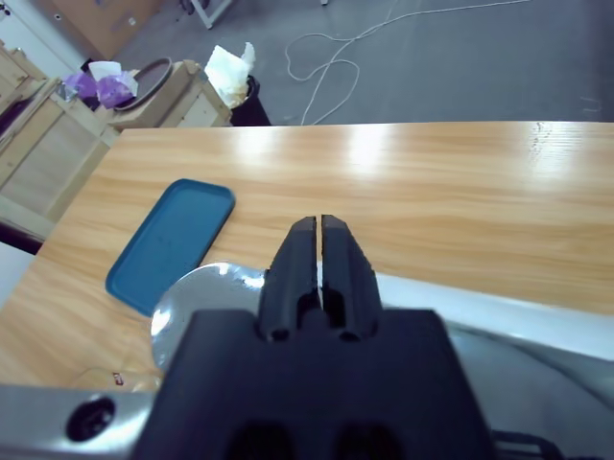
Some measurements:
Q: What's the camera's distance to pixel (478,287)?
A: 0.30 metres
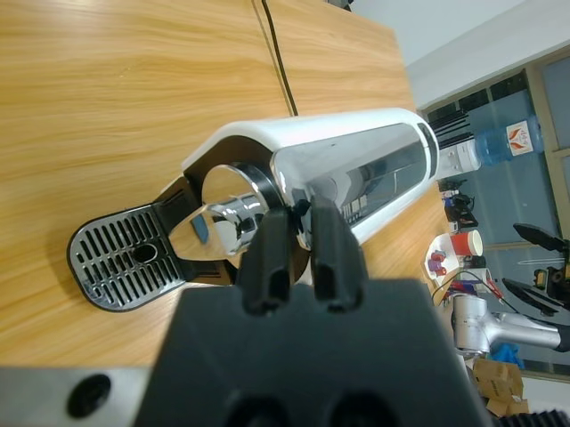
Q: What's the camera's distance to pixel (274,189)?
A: 0.13 metres
